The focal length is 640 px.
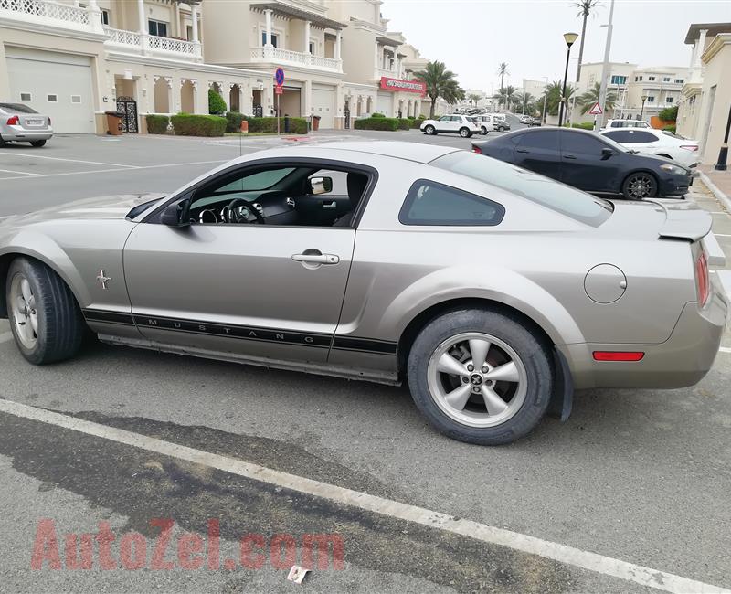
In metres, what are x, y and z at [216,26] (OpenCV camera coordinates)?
(-10.94, -19.84, 46.97)

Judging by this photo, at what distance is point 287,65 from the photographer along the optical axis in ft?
152

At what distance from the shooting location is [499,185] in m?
3.63

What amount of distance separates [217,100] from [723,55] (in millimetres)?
26996

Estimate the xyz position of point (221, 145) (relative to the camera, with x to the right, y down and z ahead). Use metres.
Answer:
(-6.14, -6.45, 27.36)

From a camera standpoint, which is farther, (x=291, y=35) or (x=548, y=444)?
(x=291, y=35)

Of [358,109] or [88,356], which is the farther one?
[358,109]

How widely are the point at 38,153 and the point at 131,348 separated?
18014mm

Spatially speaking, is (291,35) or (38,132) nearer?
(38,132)

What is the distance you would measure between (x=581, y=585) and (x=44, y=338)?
138 inches

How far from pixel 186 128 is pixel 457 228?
31.8 meters

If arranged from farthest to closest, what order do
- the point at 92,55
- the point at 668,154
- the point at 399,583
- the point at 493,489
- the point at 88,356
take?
the point at 92,55 → the point at 668,154 → the point at 88,356 → the point at 493,489 → the point at 399,583

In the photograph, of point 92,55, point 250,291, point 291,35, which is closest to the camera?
point 250,291

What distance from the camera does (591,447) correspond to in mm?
3443

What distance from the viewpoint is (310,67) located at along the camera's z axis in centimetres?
4916

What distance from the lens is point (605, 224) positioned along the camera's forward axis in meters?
3.46

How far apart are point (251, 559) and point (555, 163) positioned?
10.9 metres

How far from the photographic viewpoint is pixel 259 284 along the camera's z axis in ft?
12.0

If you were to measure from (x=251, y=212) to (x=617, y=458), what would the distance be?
9.01ft

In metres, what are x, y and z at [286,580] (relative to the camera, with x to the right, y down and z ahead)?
(-0.30, 1.07, 2.42)

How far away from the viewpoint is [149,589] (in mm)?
2371

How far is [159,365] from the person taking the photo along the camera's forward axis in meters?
4.47

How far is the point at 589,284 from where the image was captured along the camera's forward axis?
3.12m
